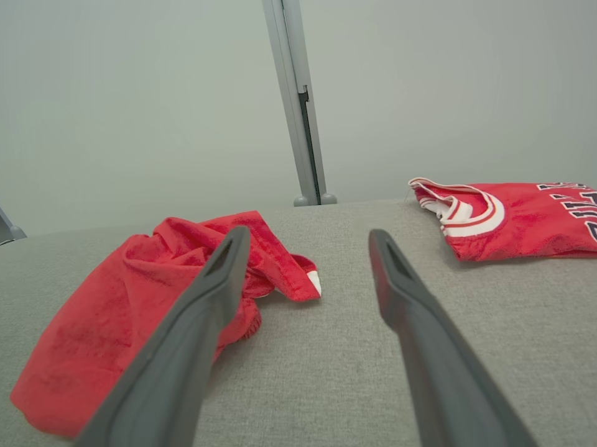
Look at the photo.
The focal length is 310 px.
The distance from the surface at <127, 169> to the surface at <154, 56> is 12.1 inches.
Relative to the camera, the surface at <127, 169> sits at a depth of 32.0 inches.
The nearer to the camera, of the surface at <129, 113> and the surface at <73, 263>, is the surface at <73, 263>.
